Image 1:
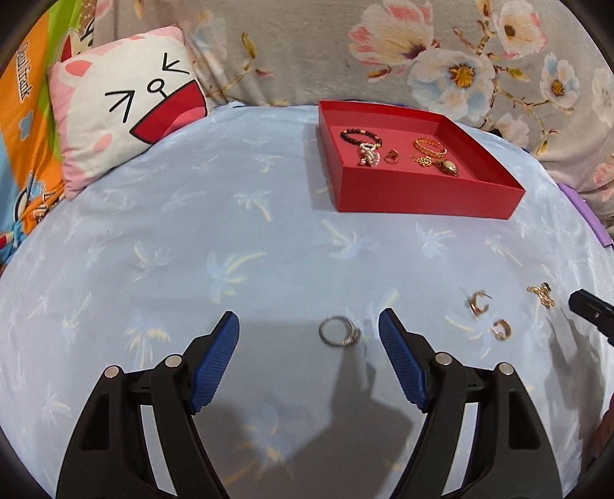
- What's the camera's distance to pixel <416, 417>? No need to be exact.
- 10 cm
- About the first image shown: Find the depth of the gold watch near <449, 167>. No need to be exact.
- 27 cm
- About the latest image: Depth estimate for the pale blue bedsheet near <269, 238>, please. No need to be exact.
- 19 cm
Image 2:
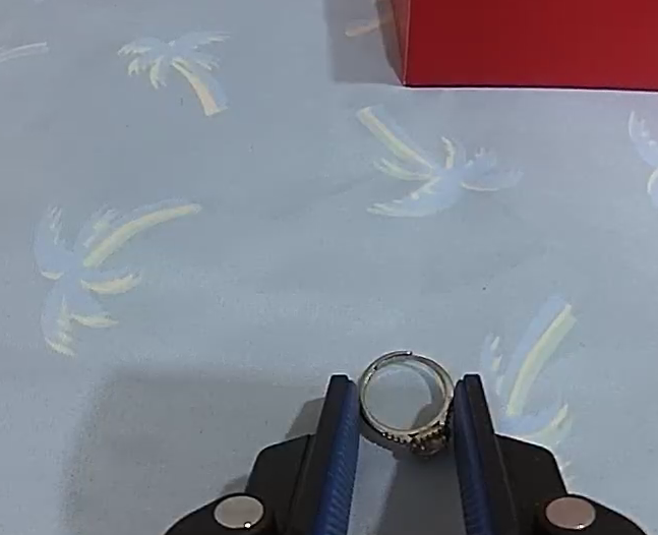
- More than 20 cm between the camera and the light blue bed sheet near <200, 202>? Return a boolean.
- false
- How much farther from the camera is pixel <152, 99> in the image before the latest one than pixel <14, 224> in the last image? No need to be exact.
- 14 cm
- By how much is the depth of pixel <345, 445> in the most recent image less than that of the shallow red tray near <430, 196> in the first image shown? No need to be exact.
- 10 cm
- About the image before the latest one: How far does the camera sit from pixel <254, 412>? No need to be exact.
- 10 cm
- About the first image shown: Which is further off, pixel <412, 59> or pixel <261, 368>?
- pixel <412, 59>
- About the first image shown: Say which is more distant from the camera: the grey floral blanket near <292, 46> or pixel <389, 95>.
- pixel <389, 95>
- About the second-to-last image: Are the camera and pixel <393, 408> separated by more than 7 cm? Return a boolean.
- true
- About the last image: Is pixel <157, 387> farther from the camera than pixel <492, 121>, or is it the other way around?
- pixel <492, 121>
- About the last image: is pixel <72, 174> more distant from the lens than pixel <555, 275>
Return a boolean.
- true
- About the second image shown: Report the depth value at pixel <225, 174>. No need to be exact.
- 17 cm
